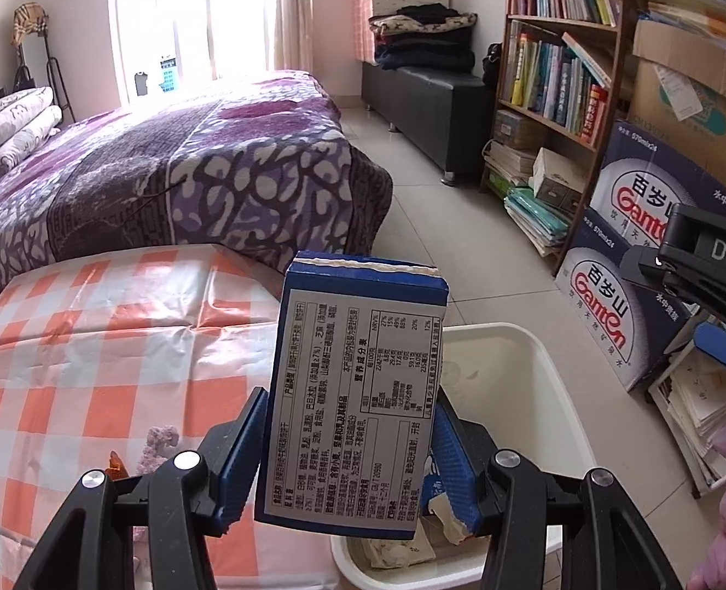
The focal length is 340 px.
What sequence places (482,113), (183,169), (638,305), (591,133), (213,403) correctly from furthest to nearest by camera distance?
(482,113) > (591,133) > (638,305) > (183,169) > (213,403)

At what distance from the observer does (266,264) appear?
50.1 cm

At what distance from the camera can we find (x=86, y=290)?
1.091 feet

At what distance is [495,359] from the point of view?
1.118ft

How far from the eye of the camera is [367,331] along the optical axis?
0.10 meters

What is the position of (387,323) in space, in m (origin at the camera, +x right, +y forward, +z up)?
(0.008, 0.106, -0.009)

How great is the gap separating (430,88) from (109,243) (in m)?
1.11

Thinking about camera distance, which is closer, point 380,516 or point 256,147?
point 380,516

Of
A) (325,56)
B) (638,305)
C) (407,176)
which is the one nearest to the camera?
(638,305)

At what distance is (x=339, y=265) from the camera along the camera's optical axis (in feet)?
0.37

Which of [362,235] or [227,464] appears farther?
[362,235]

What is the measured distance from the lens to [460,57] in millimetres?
1330

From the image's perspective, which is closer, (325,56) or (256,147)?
(256,147)

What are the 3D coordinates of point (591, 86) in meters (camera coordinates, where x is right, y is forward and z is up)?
(0.544, 0.542, 0.499)

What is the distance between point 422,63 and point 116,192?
4.772ft

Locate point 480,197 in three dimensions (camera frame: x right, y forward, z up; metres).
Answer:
(0.417, 1.117, 0.347)

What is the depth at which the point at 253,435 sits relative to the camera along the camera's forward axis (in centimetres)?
8.9

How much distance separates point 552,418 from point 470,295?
49.1 centimetres

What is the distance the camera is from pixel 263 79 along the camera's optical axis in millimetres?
1121

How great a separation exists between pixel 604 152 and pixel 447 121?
56.5cm

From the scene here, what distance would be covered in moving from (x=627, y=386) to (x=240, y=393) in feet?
2.42

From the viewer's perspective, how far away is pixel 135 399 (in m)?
0.24

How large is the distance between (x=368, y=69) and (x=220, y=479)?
229.8 centimetres
